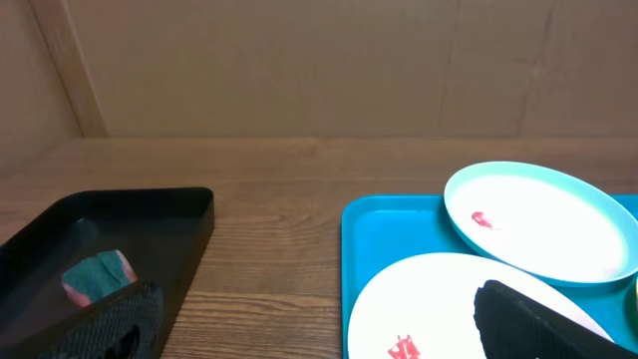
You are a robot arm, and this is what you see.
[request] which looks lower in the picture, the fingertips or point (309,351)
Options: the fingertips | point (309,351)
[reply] point (309,351)
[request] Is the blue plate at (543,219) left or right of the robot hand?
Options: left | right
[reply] right
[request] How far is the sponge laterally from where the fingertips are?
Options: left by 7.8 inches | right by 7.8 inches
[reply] left by 7.8 inches
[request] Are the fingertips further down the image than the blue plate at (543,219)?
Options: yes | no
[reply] yes
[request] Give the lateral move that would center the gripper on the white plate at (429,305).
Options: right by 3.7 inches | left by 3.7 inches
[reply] right by 3.7 inches
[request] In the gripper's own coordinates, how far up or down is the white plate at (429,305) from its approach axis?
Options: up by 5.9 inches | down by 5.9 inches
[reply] down by 5.9 inches
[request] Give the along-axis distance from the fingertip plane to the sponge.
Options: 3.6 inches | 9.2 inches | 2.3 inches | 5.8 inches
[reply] 5.8 inches
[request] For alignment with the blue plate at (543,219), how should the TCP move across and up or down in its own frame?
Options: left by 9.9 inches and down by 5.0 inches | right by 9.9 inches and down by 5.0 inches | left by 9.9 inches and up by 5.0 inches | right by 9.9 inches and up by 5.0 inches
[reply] right by 9.9 inches and down by 5.0 inches
